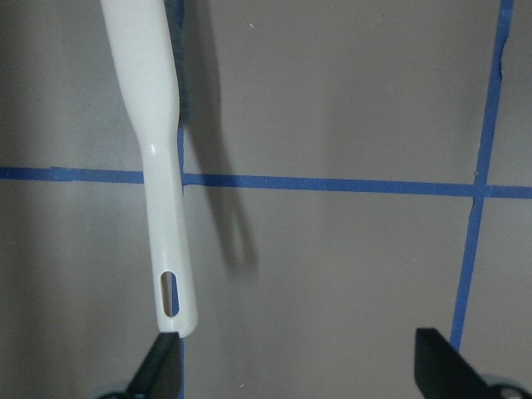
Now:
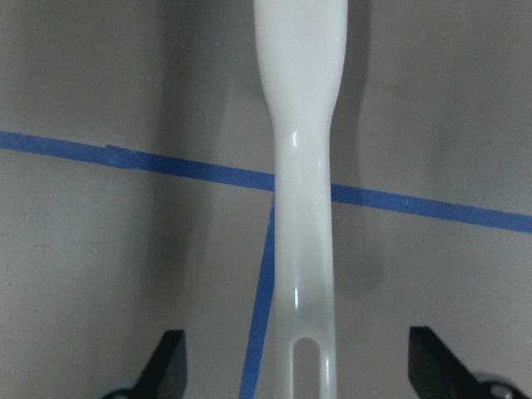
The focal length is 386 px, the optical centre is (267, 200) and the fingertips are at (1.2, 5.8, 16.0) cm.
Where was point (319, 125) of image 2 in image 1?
[166, 138]
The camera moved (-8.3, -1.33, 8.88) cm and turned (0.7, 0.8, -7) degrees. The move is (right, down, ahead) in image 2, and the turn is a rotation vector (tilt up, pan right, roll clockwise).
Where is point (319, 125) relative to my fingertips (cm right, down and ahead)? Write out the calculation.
Same point in image 1: (166, 138)
Lens distortion: small
With the camera's turn undone = (166, 138) rotated by (-0.7, -0.8, 7) degrees = (168, 130)
Disparity in x = 168 - 319 = -151 px
Pixels from centre = 168 - 267 = -99 px
Depth = (focal length * move right - pixels from centre * move ahead) / disparity = (386 * (-8.3) - (-99) * 8.88) / (-151) = (-3203.8 - (-879.12)) / (-151) = -2324.68 / (-151) = 15.4 cm
Right of the camera = (x - centre x) * depth / focal length = (319 - 267) * 15.4 / 386 = 2.1 cm
Down from the camera = (y - centre y) * depth / focal length = (125 - 200) * 15.4 / 386 = -3.0 cm
Offset = (right, down, depth) - fingertips = (2.1, -3.0, 15.4) - (1.2, 5.8, 16.0) = (0.9, -8.8, -0.6) cm
Would the fingertips close on that exact spot? no
